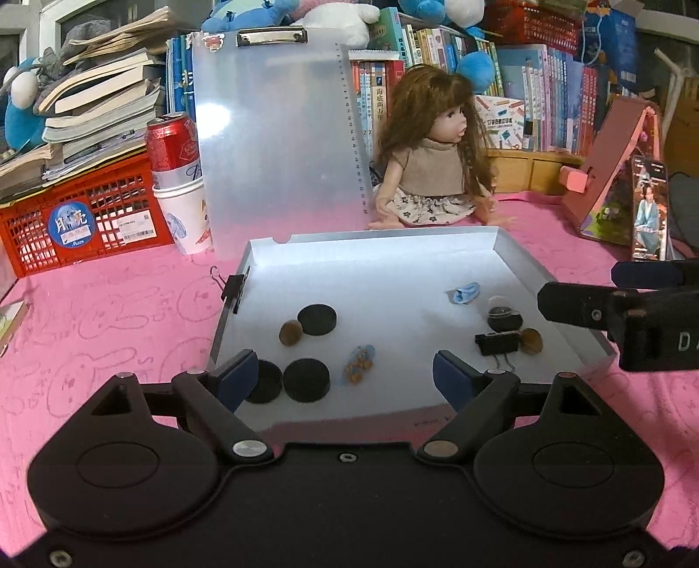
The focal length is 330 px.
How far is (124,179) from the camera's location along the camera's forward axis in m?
0.372

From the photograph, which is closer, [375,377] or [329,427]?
[329,427]

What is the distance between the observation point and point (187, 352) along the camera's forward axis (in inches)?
9.96

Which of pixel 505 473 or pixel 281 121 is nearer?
pixel 505 473

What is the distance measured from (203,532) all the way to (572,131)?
833 millimetres

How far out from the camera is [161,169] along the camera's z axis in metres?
0.327

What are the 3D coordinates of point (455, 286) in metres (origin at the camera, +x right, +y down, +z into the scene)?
(0.109, 0.012, 0.319)

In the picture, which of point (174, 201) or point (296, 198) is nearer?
point (174, 201)

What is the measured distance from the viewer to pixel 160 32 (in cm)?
29.4

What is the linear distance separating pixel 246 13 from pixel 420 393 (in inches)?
21.40

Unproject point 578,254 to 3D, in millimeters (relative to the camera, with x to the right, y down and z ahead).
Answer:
(331, -29, 382)

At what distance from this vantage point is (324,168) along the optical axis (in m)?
0.427

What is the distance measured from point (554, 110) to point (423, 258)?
1.647ft

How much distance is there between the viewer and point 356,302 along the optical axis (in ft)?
0.997

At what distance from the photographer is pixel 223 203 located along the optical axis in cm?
38.7

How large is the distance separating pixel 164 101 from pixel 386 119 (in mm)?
321

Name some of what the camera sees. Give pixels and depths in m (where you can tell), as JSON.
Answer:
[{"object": "small clear packet", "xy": [358, 370]}, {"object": "doll", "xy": [437, 175], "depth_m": 0.432}, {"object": "red crate", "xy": [83, 219], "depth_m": 0.379}, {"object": "brown nut", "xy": [291, 333], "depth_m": 0.257}, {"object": "frosted clipboard", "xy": [280, 144], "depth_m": 0.408}, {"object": "shallow white tray", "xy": [371, 239], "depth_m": 0.363}]

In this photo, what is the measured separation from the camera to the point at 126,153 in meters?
0.341
